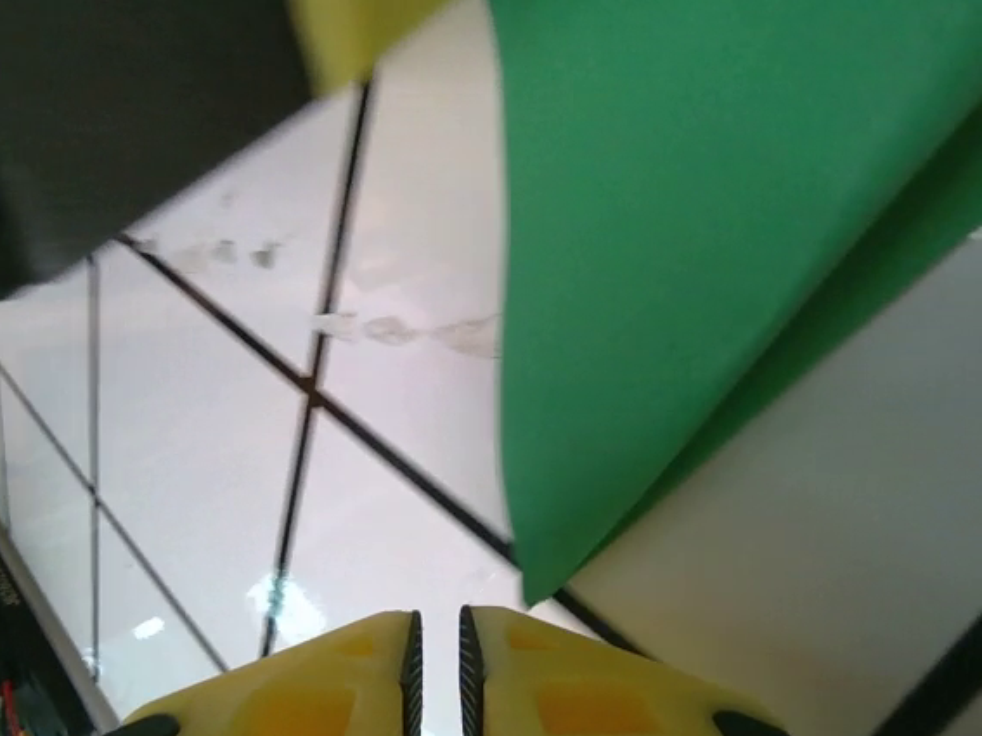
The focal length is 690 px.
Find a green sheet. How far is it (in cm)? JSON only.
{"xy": [714, 125], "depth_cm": 7.1}
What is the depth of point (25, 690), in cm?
33.6
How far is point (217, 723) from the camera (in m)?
0.06
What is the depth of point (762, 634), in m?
0.08
